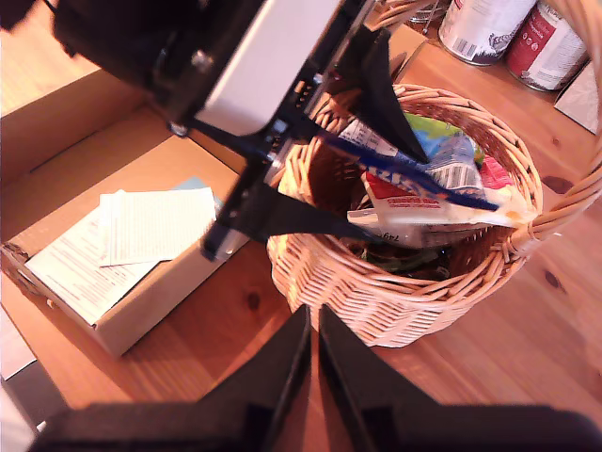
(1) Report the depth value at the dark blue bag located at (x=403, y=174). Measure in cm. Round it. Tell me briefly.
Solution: Depth: 26 centimeters.
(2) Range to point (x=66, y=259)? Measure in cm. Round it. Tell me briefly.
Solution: 36 centimeters or so.
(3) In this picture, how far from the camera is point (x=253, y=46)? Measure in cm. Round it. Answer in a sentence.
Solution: That's 14 centimeters.
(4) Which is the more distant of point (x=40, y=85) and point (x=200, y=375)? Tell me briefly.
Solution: point (x=40, y=85)
